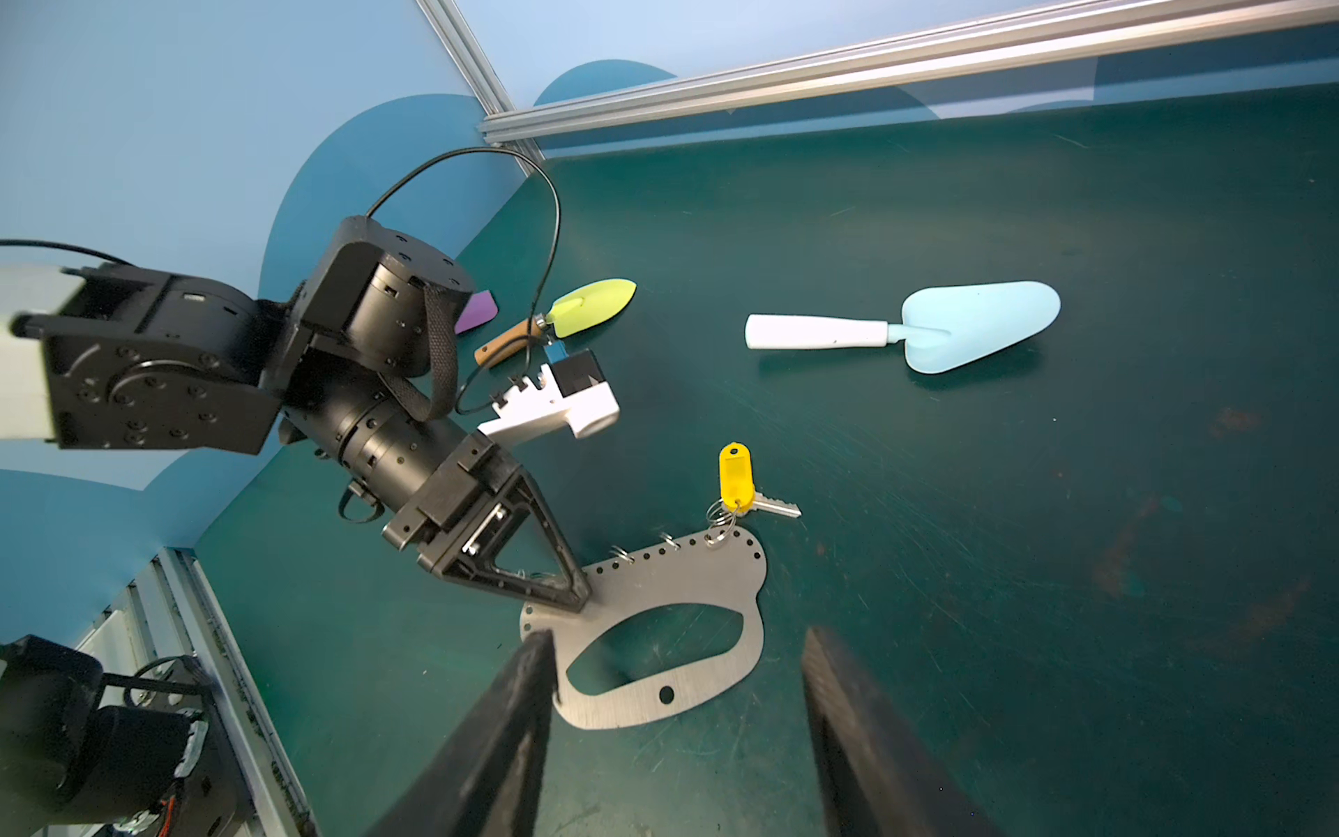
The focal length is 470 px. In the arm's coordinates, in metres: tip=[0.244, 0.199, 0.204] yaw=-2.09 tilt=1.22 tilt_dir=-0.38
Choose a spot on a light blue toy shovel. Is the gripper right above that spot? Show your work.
Light blue toy shovel: at (942, 330)
Spot straight below the gripper: (812, 751)
Error right in the image: about 0.135 m
Error up in the image: about 0.213 m
Image right, in the arm's axes = (cos(yaw), sin(yaw)) = (cos(-2.09), sin(-2.09)) = (-0.496, -0.868)
Image up, in the arm's axes = (-sin(yaw), cos(yaw)) = (0.868, -0.496)
Move = error right * image right + error up * image up = 0.135 * (-0.496, -0.868) + 0.213 * (0.868, -0.496) = (0.118, -0.223) m
Target = tip + move = (0.244, 0.199) + (0.118, -0.223) = (0.362, -0.024) m
Distance to move = sqrt(0.118^2 + (-0.223)^2) = 0.252 m
Lined up (within 0.02 m)? 0.252 >= 0.02, so no
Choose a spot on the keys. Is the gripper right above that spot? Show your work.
Keys: at (736, 475)
Spot straight below the gripper: (812, 751)
Error right in the image: about -0.020 m
Error up in the image: about 0.144 m
Image right, in the arm's axes = (cos(yaw), sin(yaw)) = (cos(-2.09), sin(-2.09)) = (-0.496, -0.868)
Image up, in the arm's axes = (-sin(yaw), cos(yaw)) = (0.868, -0.496)
Move = error right * image right + error up * image up = -0.020 * (-0.496, -0.868) + 0.144 * (0.868, -0.496) = (0.135, -0.054) m
Target = tip + move = (0.244, 0.199) + (0.135, -0.054) = (0.379, 0.145) m
Distance to move = sqrt(0.135^2 + (-0.054)^2) = 0.145 m
Lined up (within 0.02 m)? 0.145 >= 0.02, so no
